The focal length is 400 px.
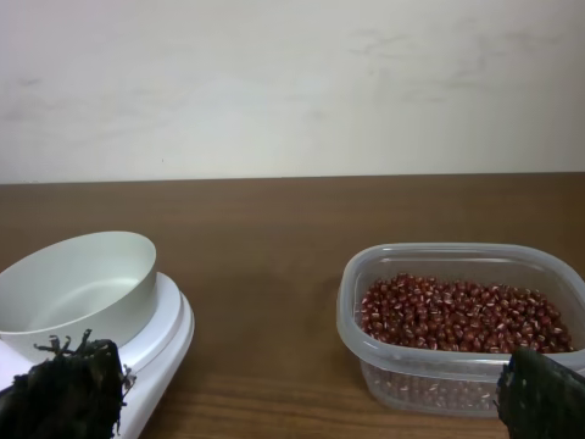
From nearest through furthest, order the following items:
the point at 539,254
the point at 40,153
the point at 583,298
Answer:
the point at 583,298 < the point at 539,254 < the point at 40,153

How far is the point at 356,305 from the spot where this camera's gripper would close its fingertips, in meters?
0.191

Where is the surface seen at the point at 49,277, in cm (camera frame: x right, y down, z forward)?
(-19.9, 4.8, 33.7)

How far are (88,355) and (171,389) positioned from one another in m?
0.247

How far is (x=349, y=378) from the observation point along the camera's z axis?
294mm

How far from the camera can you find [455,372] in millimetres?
209

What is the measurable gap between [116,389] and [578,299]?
267 mm

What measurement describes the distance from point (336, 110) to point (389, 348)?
0.428 meters

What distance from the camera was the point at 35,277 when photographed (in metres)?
0.329

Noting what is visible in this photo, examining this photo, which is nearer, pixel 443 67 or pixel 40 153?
pixel 443 67

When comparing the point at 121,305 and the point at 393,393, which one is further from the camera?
the point at 121,305

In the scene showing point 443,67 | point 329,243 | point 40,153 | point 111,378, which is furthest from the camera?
point 40,153

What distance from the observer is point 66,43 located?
1.980 ft

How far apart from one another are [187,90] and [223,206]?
0.188 metres

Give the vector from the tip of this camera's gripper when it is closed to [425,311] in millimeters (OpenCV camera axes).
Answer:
(89, 31, 181)

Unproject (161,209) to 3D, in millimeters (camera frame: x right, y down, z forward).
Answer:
(-189, -15, 586)

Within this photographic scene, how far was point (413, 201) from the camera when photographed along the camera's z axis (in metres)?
0.526

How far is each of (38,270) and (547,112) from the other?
625 mm

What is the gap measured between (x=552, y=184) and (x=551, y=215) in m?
0.096

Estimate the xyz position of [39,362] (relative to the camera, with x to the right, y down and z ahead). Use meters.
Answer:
(-0.170, 0.097, 0.277)

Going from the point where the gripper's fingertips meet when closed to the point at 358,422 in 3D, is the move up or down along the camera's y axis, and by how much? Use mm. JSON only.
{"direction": "down", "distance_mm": 102}

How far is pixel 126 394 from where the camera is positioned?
0.274 metres

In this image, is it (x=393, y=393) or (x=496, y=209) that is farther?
(x=496, y=209)

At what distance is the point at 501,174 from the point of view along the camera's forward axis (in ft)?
1.876

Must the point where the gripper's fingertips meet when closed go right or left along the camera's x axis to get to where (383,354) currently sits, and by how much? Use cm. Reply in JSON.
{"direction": "right", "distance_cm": 4.6}

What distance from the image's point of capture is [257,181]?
64.2 cm

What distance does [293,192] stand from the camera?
0.592m
